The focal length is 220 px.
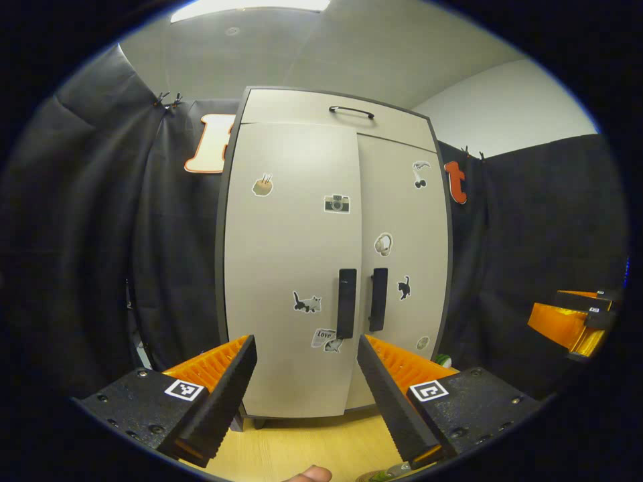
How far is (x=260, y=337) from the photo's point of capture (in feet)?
1.125

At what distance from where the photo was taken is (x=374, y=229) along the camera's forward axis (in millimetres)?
405

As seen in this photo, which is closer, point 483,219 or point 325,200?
point 325,200

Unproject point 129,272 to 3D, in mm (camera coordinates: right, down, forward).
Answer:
(-657, 121, 508)

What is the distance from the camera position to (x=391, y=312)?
1.334ft

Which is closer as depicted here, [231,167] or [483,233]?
[231,167]

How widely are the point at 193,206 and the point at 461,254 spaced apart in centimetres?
118.6

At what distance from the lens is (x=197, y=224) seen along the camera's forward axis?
657mm

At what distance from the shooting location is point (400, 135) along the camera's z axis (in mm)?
460

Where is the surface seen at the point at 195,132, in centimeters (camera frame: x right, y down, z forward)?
(-48.2, -49.0, 63.0)

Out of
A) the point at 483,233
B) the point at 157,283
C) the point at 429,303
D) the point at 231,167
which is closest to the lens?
the point at 231,167

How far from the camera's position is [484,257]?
94.1 centimetres

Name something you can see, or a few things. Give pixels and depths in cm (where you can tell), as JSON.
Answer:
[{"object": "light wooden table", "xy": [310, 448]}, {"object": "pale cabinet", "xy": [297, 221], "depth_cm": 36.6}]

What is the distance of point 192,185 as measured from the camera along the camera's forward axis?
2.111ft

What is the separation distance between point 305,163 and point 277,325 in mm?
343

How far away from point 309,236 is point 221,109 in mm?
785

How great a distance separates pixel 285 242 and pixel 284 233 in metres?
0.017

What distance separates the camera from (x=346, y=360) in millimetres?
376
